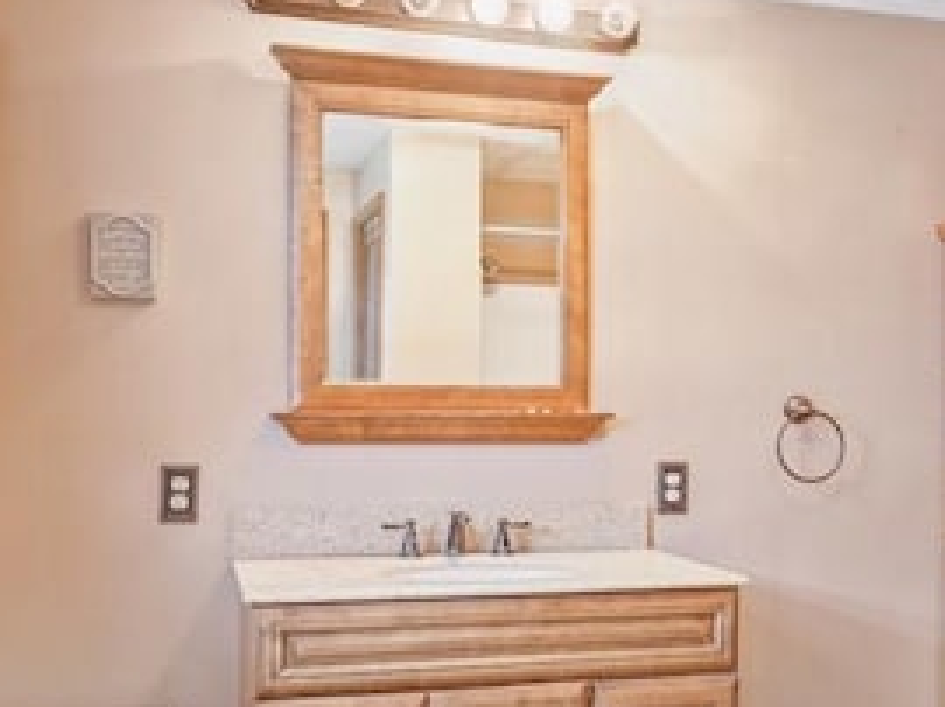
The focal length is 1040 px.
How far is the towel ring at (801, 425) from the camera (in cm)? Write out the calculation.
Edges: (805, 394), (806, 485)
Real span ≈ 23.1 cm
Apparent span = √((806 - 805)² + (485 - 394)²) = 91 px
Distance from the camera = focal length · real span / apparent span = 1040 · 23.1 / 91 = 264.0 cm
